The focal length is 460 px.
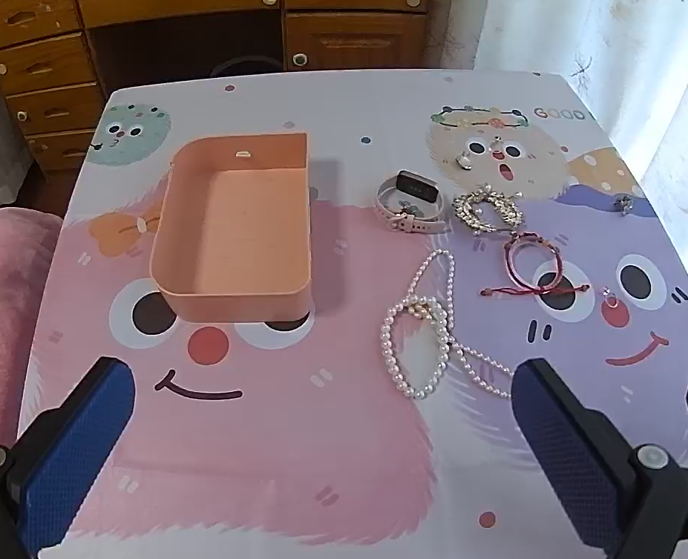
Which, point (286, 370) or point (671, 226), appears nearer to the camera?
point (286, 370)

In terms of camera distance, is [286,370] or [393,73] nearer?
[286,370]

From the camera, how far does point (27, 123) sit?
42.14 inches

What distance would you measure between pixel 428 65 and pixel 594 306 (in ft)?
2.837

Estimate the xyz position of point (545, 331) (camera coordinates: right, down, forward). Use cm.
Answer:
(17.8, 5.0, 37.6)

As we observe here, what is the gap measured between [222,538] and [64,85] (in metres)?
1.195

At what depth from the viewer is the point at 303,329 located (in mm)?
372

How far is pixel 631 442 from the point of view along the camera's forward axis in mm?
320

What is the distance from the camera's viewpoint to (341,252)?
41.4 centimetres

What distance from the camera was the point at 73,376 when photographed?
13.15 inches

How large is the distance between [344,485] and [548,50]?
27.14 inches

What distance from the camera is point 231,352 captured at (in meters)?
0.358

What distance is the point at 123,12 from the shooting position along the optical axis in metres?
0.844

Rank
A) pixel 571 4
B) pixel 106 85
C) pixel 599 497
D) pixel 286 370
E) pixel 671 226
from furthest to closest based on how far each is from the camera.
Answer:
pixel 106 85 > pixel 571 4 > pixel 671 226 > pixel 286 370 > pixel 599 497

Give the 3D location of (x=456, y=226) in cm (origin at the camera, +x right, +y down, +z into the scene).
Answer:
(11.0, -5.0, 43.6)

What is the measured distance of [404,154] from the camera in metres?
0.486

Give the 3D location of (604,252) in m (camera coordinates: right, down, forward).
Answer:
(0.274, -0.021, 0.425)

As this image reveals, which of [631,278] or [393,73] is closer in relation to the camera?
[631,278]

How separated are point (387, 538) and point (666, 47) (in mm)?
580

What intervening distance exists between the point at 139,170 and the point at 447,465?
0.424 meters

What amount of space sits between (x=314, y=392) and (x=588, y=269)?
29.2 cm

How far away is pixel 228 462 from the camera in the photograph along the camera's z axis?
0.311 meters

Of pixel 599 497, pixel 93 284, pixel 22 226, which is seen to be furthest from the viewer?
pixel 22 226
